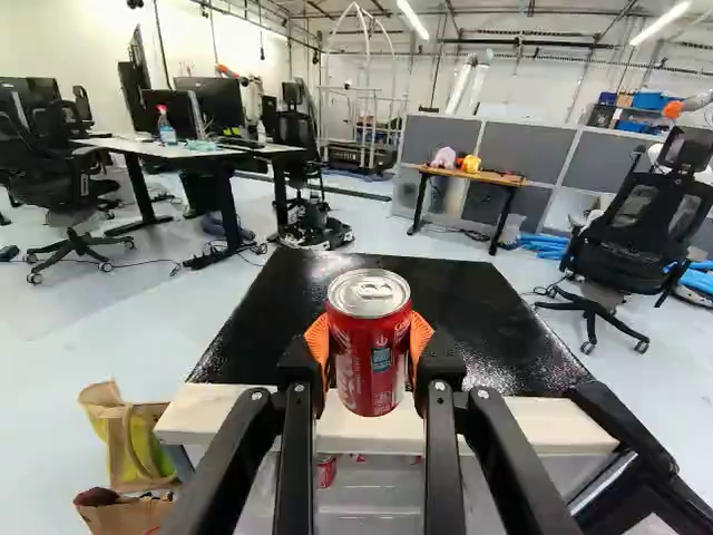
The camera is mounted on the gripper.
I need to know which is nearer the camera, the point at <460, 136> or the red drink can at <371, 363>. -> The red drink can at <371, 363>
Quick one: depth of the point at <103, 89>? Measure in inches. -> 175.0 inches
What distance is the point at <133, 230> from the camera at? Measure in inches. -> 98.6 inches
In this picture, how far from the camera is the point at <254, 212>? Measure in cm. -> 320.2 centimetres
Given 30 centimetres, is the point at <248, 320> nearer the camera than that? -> No
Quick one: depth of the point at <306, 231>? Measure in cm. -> 236.7 centimetres
